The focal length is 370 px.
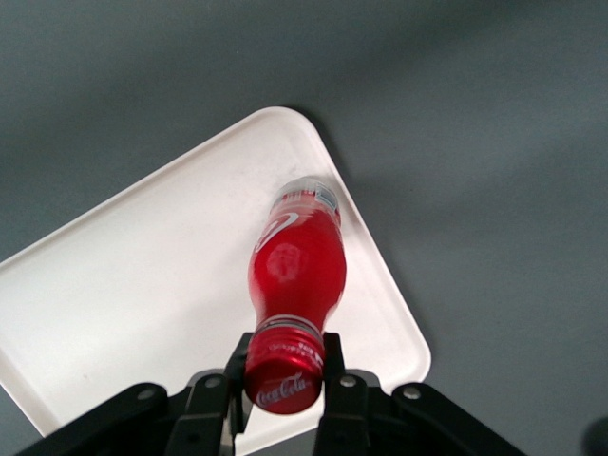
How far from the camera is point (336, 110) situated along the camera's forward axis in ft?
0.898

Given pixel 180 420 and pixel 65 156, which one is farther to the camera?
pixel 65 156

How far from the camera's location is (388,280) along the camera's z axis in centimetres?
30.3

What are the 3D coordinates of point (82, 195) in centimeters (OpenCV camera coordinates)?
(-18.8, -2.8, 30.2)

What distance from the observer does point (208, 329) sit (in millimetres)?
325

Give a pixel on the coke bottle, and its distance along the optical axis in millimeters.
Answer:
(294, 267), 157 millimeters

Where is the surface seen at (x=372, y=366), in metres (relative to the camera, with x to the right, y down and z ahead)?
(0.057, 0.122, 0.324)

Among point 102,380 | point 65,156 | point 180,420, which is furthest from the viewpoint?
point 102,380

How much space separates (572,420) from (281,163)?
347 mm

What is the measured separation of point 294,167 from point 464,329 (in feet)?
0.652

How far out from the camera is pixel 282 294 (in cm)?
14.8

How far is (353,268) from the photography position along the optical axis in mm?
302

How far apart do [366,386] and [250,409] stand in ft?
0.172

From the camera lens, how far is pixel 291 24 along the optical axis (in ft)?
0.856

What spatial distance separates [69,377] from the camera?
0.347m

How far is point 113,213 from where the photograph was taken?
30.3 cm

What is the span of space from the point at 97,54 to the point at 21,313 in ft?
0.788

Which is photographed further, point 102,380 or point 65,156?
point 102,380
